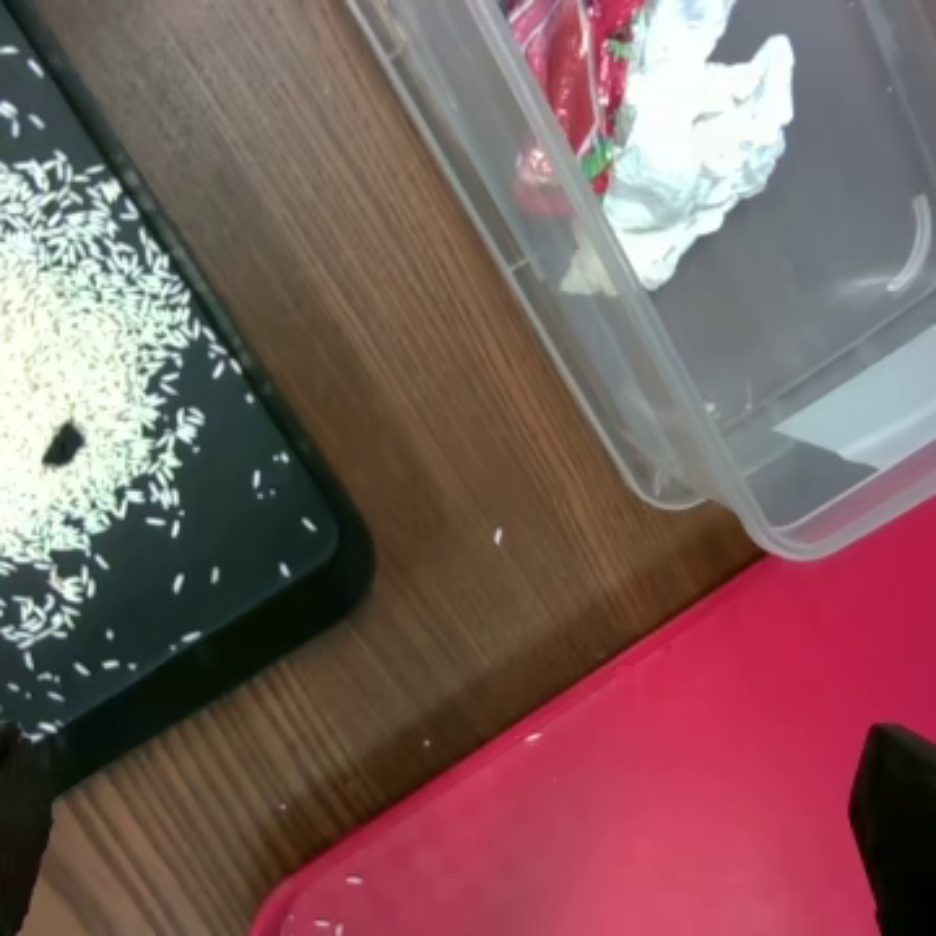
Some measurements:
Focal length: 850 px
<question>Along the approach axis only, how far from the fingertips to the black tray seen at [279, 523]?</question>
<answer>roughly 8.0 in</answer>
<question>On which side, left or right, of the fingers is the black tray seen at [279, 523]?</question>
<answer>left</answer>
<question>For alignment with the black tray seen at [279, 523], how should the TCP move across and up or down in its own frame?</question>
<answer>2.5 in left; 3.3 in down</answer>
